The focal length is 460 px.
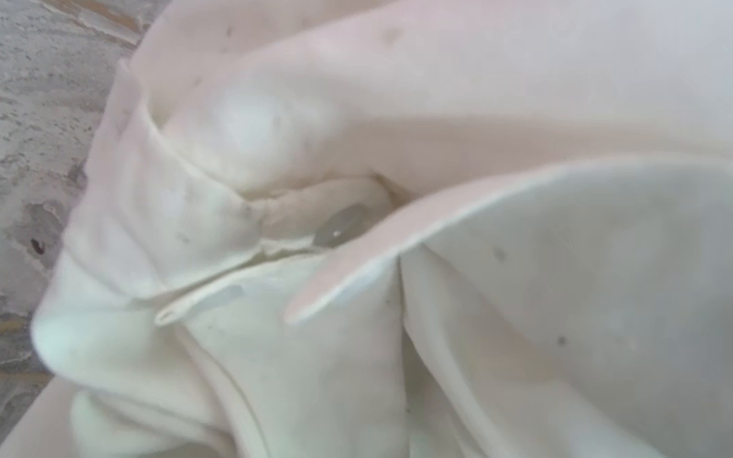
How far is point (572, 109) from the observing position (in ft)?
0.175

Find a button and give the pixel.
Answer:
(340,228)

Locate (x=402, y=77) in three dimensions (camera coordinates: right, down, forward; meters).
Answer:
(0.005, -0.018, 0.061)

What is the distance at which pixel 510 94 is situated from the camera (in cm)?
5.6

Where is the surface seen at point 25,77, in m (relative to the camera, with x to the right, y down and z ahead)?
(-0.109, -0.044, 0.153)

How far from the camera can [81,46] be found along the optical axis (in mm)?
167

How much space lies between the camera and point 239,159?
0.234 ft

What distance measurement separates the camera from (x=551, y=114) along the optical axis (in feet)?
0.178

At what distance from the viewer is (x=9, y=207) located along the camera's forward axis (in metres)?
0.136

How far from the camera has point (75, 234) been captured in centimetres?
7.6

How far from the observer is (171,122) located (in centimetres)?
7.2

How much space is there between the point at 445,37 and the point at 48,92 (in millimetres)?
150

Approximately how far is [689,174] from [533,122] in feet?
0.055

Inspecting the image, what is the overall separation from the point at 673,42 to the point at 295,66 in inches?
1.74

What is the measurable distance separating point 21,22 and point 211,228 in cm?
13.9
